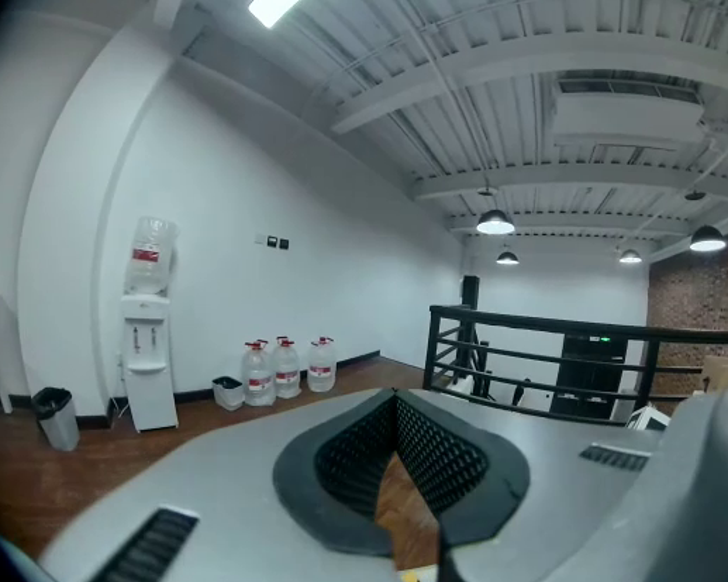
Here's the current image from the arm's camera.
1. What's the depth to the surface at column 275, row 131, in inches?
Close to 63.1 inches.
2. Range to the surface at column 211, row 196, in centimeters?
It's roughly 138.3 centimeters from the lens.
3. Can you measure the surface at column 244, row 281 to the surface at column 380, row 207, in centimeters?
Just about 195.3 centimeters.
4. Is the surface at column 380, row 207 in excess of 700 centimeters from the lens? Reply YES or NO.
NO
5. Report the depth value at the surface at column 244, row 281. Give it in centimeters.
The camera is 168.4 centimeters from the surface at column 244, row 281.
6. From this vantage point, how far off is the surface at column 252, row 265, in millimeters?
1726 millimeters, roughly.
